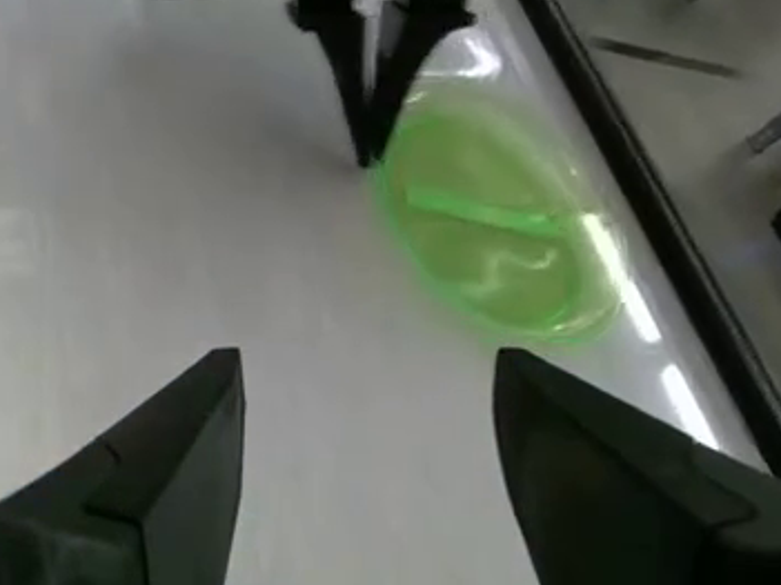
Q: The translucent lime-green plate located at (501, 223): left or right of the hand?
A: Right
Q: Tell me whether the jaws would still fall short of the translucent lime-green plate once pushed 400mm along their axis. (yes/no)
A: No
